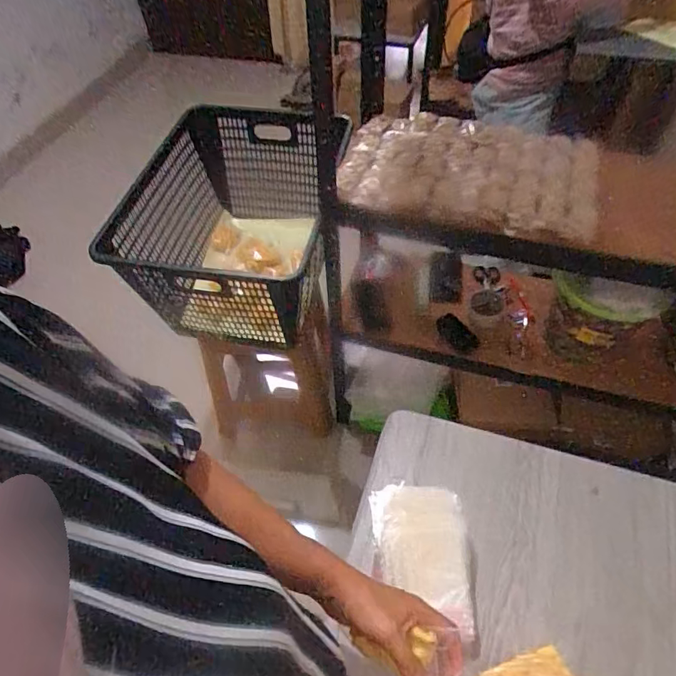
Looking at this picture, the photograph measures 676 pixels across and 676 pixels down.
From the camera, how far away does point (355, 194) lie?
36.04 inches

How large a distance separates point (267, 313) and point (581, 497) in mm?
640

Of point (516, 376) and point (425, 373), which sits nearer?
point (516, 376)

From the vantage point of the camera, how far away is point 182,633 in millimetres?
459

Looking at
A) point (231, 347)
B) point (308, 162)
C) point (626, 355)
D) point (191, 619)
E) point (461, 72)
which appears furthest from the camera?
point (461, 72)

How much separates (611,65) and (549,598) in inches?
52.42

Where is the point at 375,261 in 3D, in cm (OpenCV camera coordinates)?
(9.7, -19.5, 126.9)

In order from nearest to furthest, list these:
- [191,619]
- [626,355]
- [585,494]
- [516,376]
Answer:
1. [191,619]
2. [585,494]
3. [626,355]
4. [516,376]

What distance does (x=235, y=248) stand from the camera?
1300 mm

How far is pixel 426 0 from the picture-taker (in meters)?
1.829

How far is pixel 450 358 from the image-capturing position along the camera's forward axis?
4.049 feet

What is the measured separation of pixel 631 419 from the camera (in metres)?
1.133

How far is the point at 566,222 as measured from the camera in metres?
0.820

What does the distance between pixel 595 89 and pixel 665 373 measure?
841 millimetres

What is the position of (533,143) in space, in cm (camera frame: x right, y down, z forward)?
(39.7, -39.6, 100.5)

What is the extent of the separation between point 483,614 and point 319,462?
1.074 meters

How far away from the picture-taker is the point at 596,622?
57.2cm

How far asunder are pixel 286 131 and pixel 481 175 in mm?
576

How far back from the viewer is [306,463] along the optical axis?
164.1cm

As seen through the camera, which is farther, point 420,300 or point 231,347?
point 231,347

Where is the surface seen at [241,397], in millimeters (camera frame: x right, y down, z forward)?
(-307, 189, 1571)

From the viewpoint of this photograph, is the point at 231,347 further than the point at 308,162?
Yes

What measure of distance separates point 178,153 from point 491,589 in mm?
1193
